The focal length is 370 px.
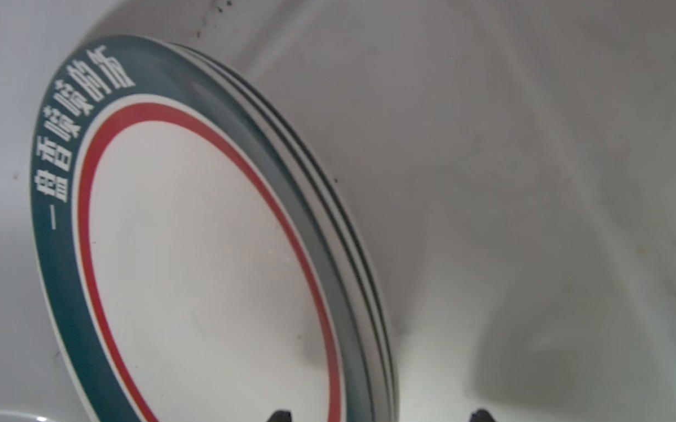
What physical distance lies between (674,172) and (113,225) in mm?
180

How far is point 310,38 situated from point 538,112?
0.208ft

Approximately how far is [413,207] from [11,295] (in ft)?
0.652

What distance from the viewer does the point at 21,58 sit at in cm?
14.5

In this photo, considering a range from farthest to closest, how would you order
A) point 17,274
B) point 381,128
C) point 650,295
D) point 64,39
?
1. point 17,274
2. point 64,39
3. point 381,128
4. point 650,295

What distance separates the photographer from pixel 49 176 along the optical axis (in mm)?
162

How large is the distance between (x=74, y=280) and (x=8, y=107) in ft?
0.232

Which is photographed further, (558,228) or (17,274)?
(17,274)

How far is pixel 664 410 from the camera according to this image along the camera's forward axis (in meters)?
0.071

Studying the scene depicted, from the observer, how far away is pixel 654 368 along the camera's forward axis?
0.071 metres

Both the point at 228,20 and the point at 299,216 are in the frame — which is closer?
the point at 299,216

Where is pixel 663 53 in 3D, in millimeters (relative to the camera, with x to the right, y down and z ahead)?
(58, -26, 60)

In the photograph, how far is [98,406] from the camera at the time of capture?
18.5 centimetres

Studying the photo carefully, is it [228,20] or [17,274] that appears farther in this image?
[17,274]

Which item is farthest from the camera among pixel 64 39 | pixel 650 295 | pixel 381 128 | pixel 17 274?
pixel 17 274

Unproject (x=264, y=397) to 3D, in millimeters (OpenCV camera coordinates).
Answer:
(-24, 60, 131)

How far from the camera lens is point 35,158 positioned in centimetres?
15.8

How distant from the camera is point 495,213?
0.085 meters

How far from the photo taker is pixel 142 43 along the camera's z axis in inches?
4.16

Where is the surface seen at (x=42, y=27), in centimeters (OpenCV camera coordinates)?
(-9.7, -5.7, 13.8)

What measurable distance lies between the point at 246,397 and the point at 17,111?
0.134m

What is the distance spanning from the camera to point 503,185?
83 millimetres

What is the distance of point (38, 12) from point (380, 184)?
0.418 ft
